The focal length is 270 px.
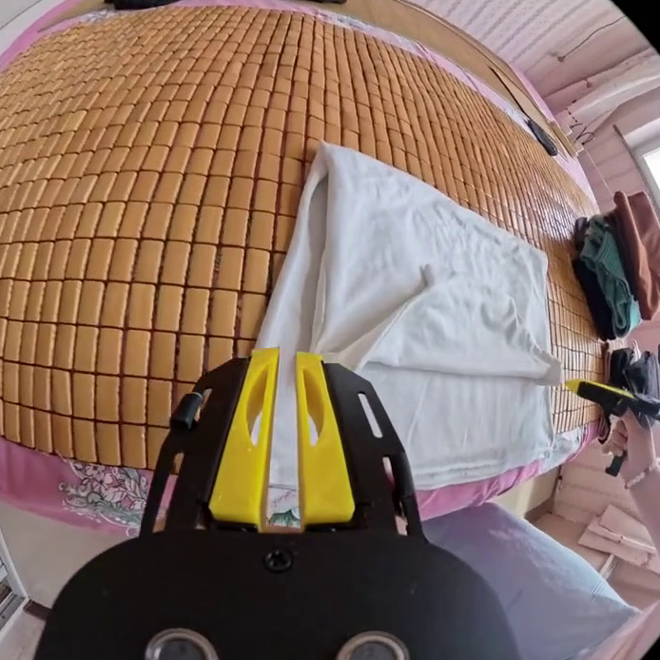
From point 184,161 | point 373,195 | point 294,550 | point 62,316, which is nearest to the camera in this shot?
point 294,550

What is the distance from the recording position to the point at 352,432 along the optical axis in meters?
0.081

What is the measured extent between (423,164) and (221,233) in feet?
1.070

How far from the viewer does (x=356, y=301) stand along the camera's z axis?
27.4 centimetres

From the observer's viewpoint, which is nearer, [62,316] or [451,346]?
[62,316]

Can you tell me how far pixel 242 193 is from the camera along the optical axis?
253 millimetres

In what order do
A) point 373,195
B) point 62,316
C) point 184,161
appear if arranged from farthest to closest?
1. point 373,195
2. point 184,161
3. point 62,316

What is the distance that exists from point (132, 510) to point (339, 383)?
0.842ft

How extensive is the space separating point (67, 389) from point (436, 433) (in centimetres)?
39.8

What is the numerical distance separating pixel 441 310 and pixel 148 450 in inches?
13.96

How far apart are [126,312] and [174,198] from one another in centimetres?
12.7

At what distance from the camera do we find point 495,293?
369 millimetres

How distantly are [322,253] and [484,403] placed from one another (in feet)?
0.931

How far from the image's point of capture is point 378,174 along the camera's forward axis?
321mm

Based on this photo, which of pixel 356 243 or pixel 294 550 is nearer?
pixel 294 550

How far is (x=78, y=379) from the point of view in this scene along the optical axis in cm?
17.3

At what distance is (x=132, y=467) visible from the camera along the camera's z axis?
0.185 m

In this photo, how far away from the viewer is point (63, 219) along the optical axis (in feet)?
0.587

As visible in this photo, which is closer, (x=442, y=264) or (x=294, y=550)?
(x=294, y=550)

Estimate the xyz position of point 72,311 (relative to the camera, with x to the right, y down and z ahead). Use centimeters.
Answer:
(-24.1, -2.3, 17.8)

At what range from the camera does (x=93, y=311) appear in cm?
18.7

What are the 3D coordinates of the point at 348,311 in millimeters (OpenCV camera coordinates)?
(19, -18, 269)

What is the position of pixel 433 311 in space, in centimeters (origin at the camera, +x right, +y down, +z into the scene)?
(12.4, -2.3, 31.4)
